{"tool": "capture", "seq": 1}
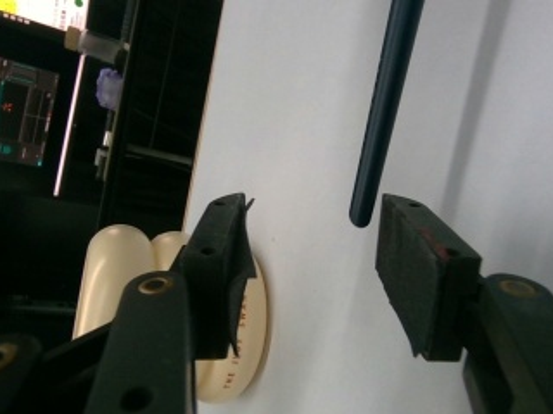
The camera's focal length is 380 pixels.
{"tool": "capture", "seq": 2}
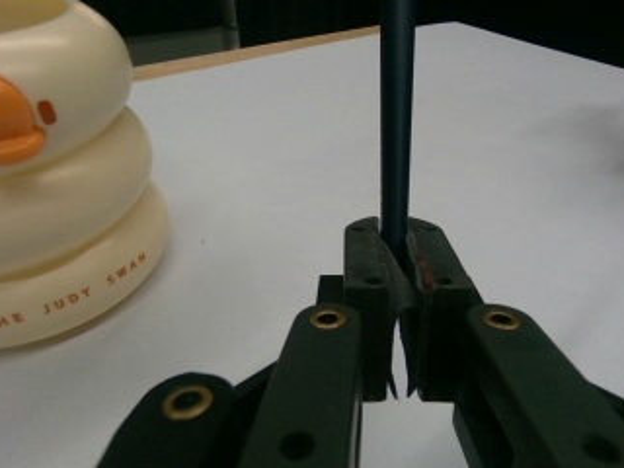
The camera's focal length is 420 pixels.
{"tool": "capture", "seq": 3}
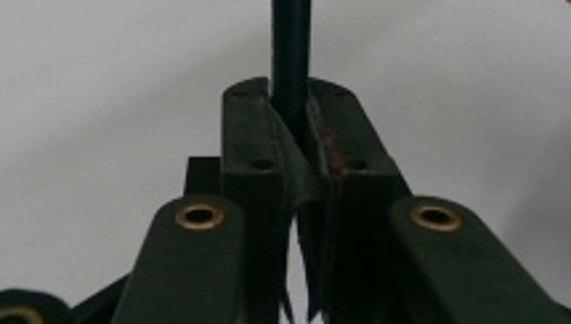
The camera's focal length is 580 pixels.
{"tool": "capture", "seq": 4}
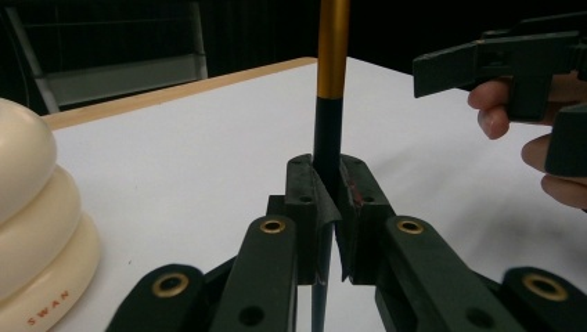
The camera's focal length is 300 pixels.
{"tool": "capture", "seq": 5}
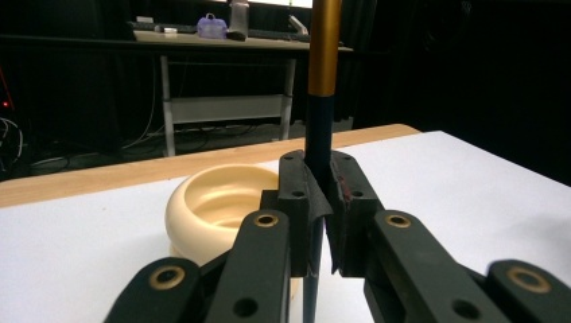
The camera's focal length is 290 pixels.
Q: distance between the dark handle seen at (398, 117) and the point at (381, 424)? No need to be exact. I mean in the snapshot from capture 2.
I'd say 4 inches.
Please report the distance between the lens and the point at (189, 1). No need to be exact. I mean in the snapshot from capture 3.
11 inches.
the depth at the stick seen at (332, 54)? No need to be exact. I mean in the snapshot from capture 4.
Depth: 3 inches.
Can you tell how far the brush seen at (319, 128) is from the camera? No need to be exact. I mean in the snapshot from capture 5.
4 inches, roughly.
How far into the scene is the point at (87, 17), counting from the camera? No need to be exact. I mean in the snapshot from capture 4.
Roughly 52 inches from the viewpoint.
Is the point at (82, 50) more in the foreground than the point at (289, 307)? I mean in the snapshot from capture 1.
Nope.
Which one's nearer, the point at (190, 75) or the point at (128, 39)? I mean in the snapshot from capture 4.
The closer one is the point at (128, 39).
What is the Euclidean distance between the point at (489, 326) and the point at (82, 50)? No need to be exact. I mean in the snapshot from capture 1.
roughly 56 inches
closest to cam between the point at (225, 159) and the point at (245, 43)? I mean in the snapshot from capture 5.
The point at (225, 159) is nearer.
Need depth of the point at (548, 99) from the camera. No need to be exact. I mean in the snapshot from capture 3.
Around 10 inches.
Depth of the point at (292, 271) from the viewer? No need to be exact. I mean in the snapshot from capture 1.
8 inches or so.
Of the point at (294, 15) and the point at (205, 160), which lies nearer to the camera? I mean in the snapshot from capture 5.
I'd say the point at (205, 160).
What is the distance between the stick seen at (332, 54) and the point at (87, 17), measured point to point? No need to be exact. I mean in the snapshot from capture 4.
67 inches
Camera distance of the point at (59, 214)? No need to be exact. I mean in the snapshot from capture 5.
Roughly 12 inches from the viewpoint.
